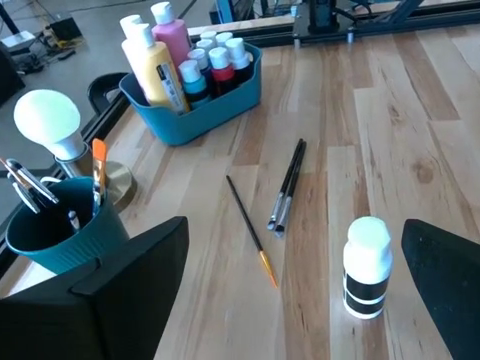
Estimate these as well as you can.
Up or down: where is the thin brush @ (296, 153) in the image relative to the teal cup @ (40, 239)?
up
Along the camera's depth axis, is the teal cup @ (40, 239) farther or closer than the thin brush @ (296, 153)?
closer
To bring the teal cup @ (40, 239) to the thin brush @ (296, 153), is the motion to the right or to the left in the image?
right
